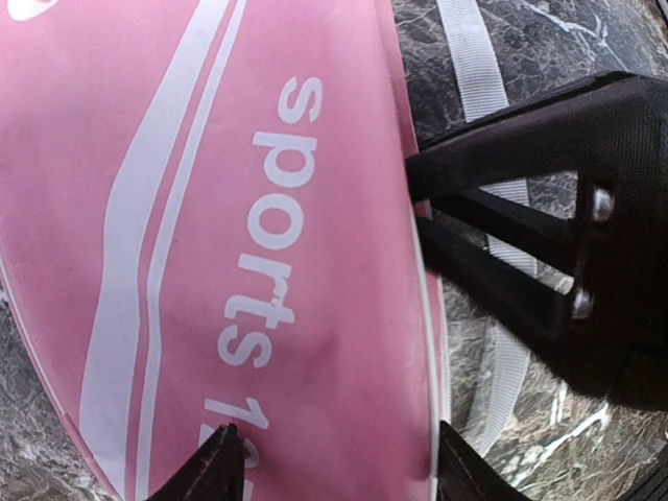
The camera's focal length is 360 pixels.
Q1. Quick one: depth of the surface at <533, 310>? Report lengths in centimeters.
A1. Approximately 7.8cm.

Q2. What's the camera depth reading for the surface at <546, 36>? Report lengths in centimeters.
A2. Approximately 14.4cm.

Q3. Let me check the distance from the surface at <487, 246> to the surface at <520, 416>. Report lengths in centimeters.
A3. Approximately 8.4cm.

Q4. How far away does the surface at <309, 158> sit from the point where this was shot? Report lengths in centimeters.
A4. Approximately 10.0cm.

Q5. What is the distance between the camera and the surface at <520, 416>? Report lengths in centimeters.
A5. Approximately 13.4cm.

Q6. Give the depth of the surface at <487, 246> relative to the camera. Report lengths in centimeters.
A6. Approximately 11.9cm.

Q7. Depth to the surface at <215, 117>, please. Report lengths in centimeters.
A7. Approximately 9.9cm.

